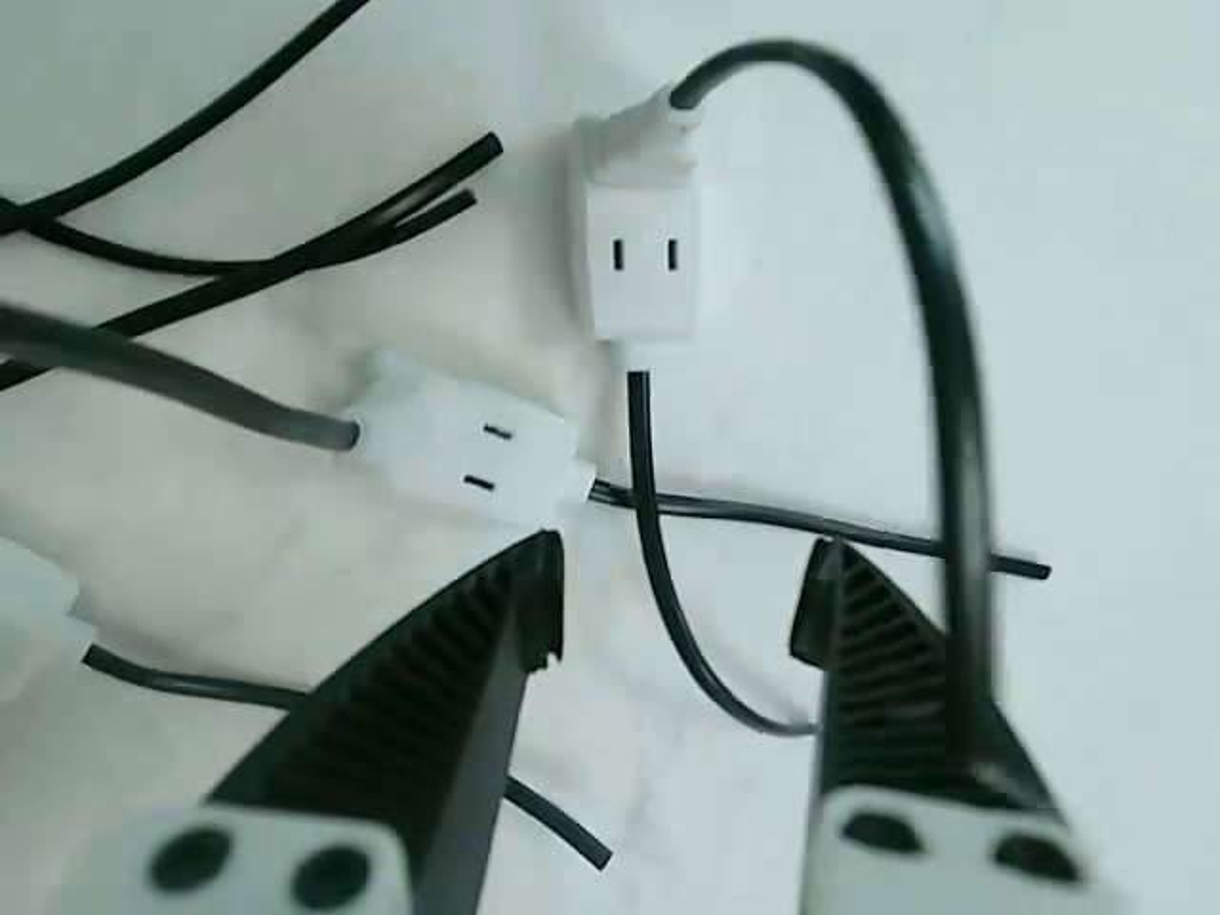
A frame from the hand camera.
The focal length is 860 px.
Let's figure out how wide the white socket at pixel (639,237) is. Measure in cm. Somewhere near 3.0 centimetres.
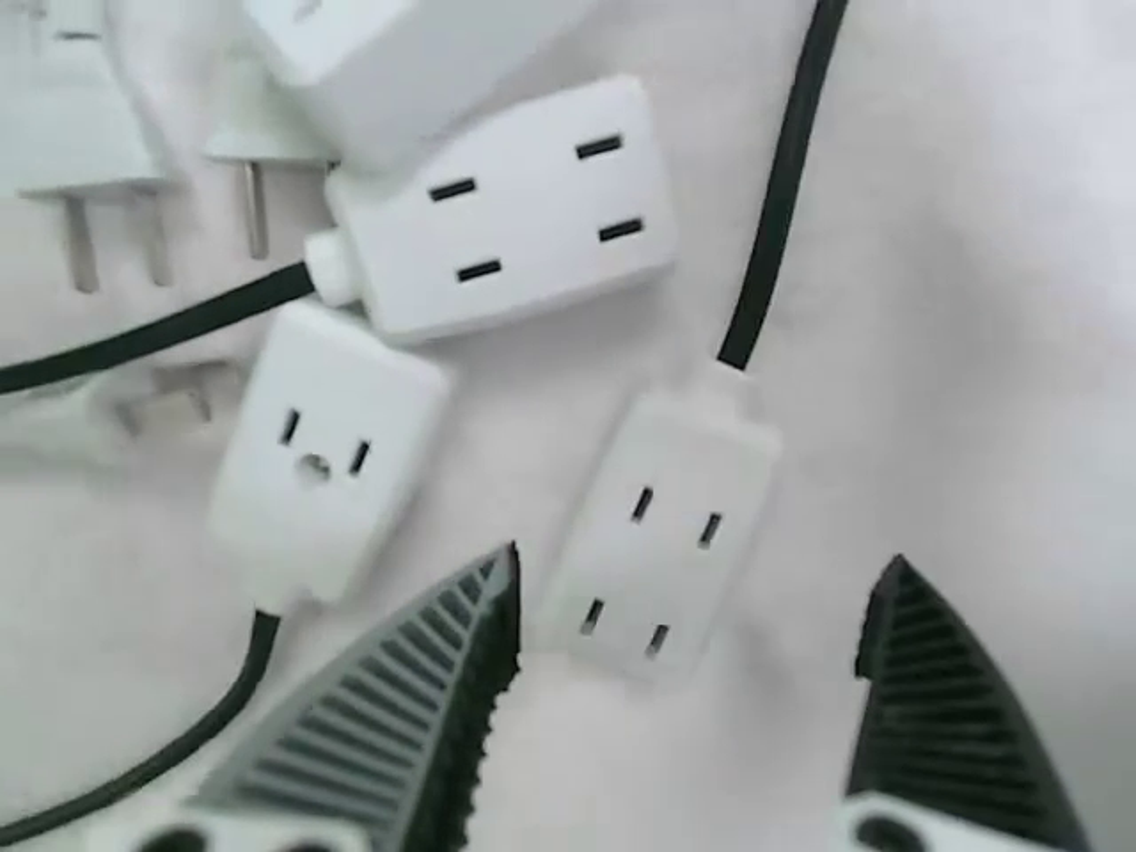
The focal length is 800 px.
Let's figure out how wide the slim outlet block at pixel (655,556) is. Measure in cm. Somewhere near 3.3 centimetres.
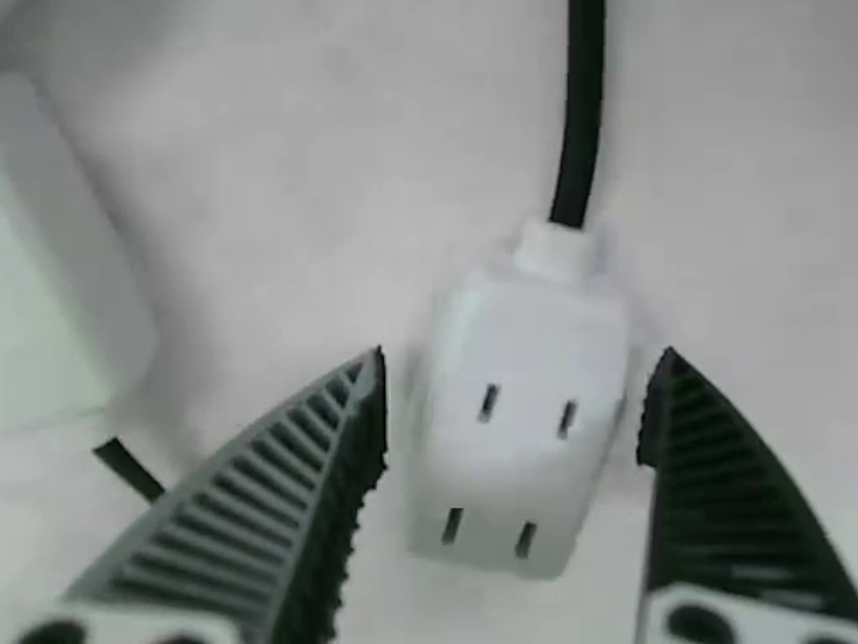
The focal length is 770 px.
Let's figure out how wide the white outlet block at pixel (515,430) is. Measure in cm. Somewhere near 3.6 centimetres.
